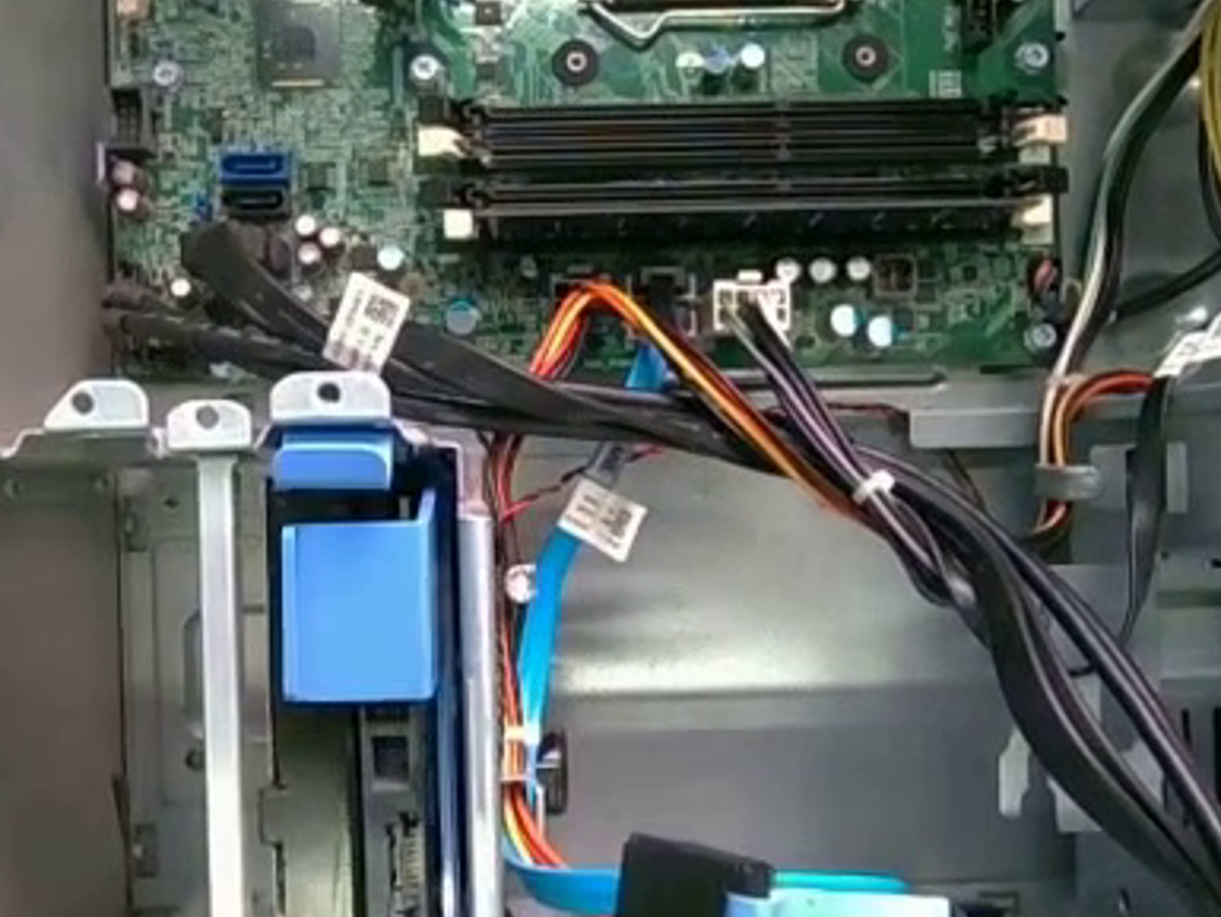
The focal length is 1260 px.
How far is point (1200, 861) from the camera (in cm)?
21.3
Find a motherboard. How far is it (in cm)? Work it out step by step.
Position in the image: (505, 7)
Opposite edges: (109, 42), (1054, 42)
Size in the image = 1054 - 109 = 945 px
Real size ≈ 24.5 cm
Distance from the camera = focal length × real size / size in the image = 1260 × 24.5 / 945 = 32.7 cm
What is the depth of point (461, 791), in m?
0.195
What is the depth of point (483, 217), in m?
0.297
